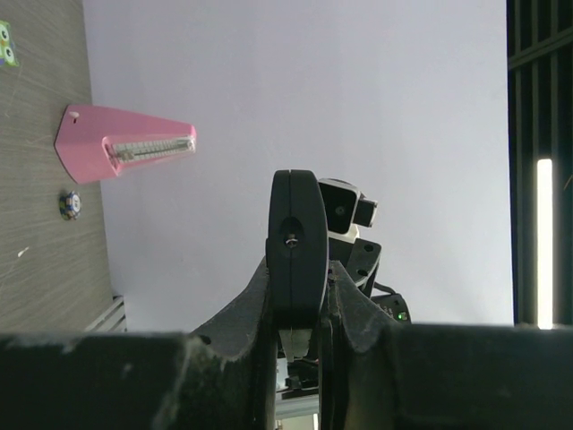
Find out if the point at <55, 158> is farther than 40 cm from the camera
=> Yes.
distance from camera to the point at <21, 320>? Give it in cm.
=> 48.6 cm.
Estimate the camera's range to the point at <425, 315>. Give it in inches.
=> 36.0 in.
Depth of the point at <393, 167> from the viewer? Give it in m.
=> 0.877 m.
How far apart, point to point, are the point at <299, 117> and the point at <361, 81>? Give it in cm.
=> 16.4 cm.
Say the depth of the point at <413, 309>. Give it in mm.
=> 908 mm.
